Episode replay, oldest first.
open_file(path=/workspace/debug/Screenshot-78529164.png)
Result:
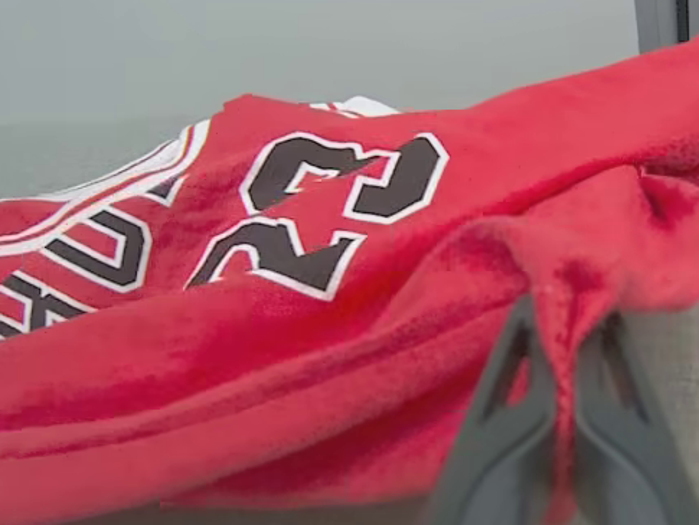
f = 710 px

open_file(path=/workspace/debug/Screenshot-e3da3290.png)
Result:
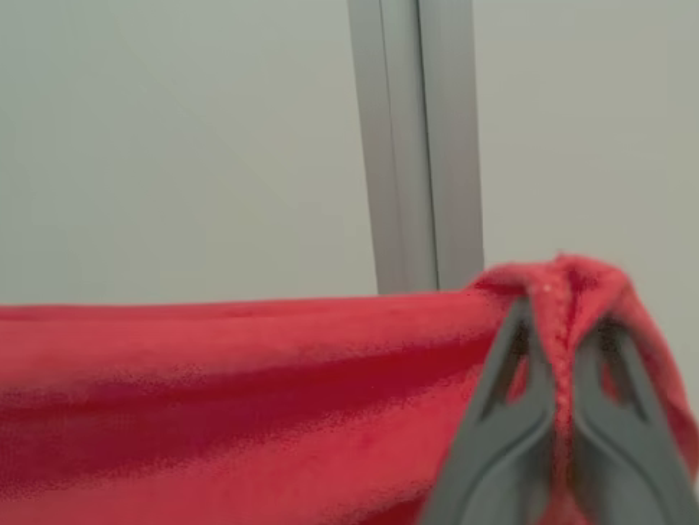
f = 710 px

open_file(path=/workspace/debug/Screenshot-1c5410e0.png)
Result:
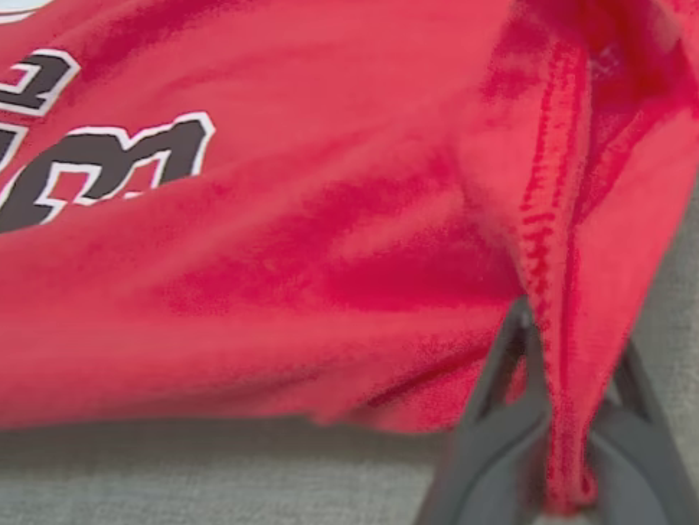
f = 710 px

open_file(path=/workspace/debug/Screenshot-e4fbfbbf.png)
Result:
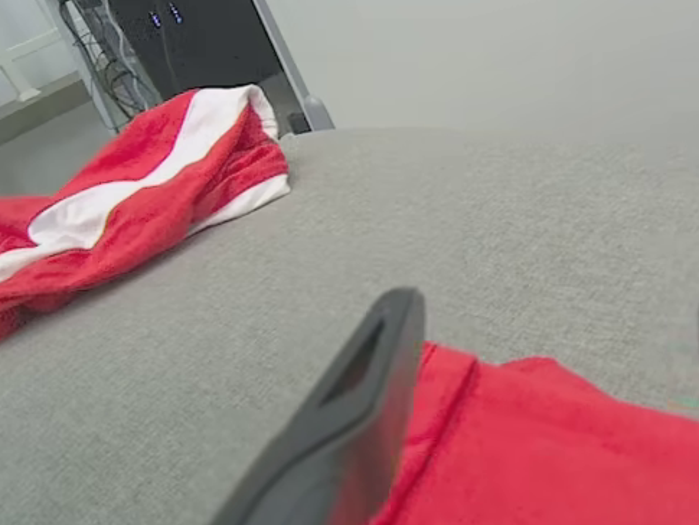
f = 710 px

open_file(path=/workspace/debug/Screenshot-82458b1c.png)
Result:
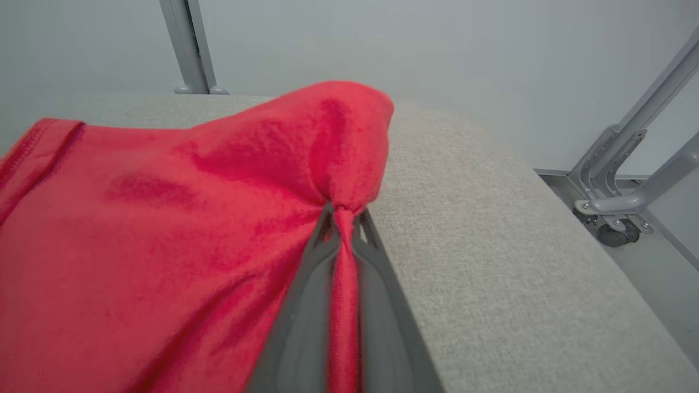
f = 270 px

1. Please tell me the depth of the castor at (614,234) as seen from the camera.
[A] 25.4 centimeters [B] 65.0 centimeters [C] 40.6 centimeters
B
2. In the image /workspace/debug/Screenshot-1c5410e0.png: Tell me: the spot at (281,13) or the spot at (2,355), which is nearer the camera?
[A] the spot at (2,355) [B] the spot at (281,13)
A
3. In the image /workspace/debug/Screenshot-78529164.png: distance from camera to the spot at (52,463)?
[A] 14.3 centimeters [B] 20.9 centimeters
B
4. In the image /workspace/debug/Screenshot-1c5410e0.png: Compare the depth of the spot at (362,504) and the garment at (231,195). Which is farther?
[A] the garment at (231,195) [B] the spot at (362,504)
A
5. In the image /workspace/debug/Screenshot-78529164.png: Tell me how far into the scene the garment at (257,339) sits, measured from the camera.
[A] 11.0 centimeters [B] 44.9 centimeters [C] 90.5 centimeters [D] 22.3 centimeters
D
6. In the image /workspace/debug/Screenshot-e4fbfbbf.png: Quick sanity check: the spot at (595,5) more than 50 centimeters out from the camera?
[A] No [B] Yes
B
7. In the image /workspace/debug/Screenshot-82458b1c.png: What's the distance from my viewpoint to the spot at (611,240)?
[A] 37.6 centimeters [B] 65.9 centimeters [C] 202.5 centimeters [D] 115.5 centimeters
B
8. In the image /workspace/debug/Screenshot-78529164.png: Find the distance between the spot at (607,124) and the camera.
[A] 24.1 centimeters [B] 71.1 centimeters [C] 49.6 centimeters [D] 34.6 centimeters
A
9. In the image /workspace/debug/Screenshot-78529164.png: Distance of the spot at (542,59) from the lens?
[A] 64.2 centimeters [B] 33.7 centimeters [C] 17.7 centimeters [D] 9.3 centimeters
A
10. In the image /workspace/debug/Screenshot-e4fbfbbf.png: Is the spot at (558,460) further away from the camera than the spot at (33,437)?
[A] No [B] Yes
A
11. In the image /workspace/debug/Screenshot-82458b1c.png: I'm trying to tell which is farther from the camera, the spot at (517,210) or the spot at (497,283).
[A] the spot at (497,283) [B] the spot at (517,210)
B
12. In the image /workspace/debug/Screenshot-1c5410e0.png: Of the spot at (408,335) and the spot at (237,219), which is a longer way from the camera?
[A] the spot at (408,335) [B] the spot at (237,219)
B
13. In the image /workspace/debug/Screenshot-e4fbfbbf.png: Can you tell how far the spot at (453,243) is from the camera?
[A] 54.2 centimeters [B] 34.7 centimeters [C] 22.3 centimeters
B
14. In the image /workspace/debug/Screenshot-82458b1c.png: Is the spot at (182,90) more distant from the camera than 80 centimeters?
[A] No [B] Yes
A
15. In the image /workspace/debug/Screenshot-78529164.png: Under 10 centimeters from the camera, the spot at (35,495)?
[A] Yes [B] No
B
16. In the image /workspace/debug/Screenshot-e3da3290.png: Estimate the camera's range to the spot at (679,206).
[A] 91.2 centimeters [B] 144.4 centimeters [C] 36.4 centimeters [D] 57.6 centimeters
C
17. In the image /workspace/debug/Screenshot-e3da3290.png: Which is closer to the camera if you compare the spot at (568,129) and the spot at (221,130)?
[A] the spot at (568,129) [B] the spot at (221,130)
A
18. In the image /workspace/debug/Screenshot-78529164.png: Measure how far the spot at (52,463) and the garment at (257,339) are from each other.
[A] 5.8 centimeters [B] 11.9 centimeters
A
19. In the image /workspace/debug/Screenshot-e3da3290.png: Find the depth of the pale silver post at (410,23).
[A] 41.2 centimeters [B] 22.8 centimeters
A
